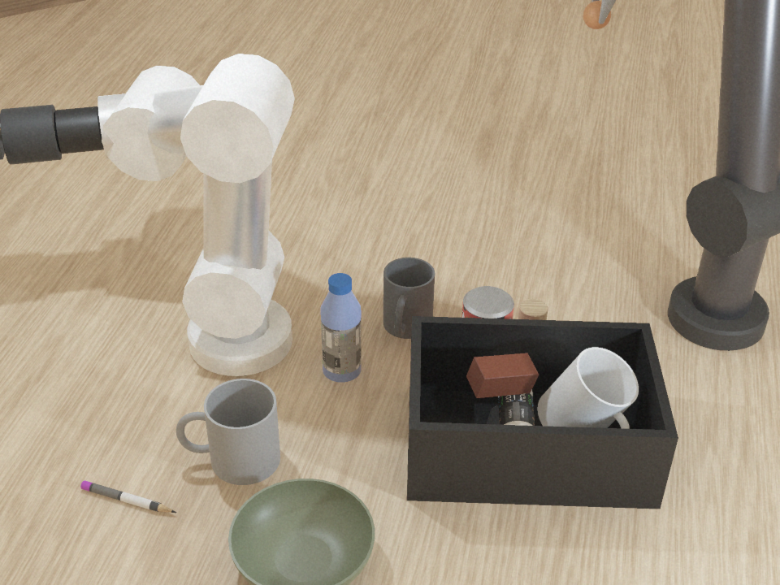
Do you know how wide the block is, in meters? Just the number.
Answer: 0.05
distance from camera to the mug at pixel (582, 404), in meters? Just the number.
Answer: 1.25
Quick question, how long is the block, in meters? Just the number.
Answer: 0.08
